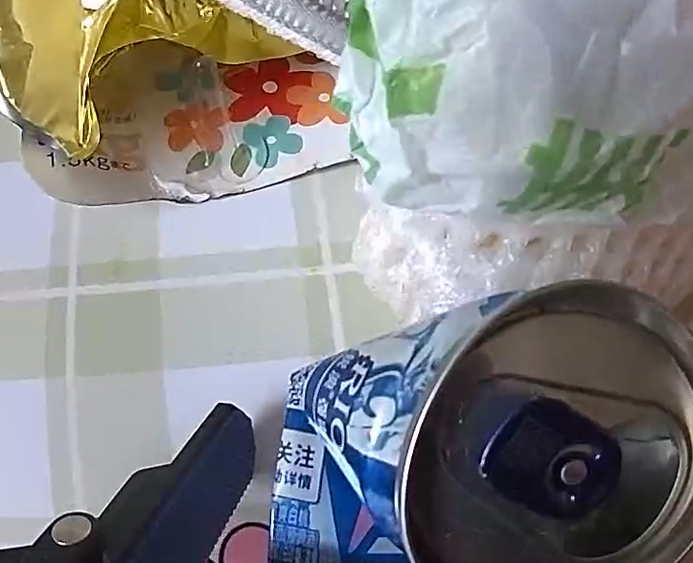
far object point (405, 520) vs point (564, 254)	point (564, 254)
point-to-point distance point (186, 345)–point (658, 75)	113 mm
farther item, point (233, 132) vs point (97, 324)	point (233, 132)
nearest pick (point (186, 345), point (658, 75))	point (658, 75)
Distance (point (233, 132), point (97, 324))	64 mm
measured depth of point (350, 50)	69 mm
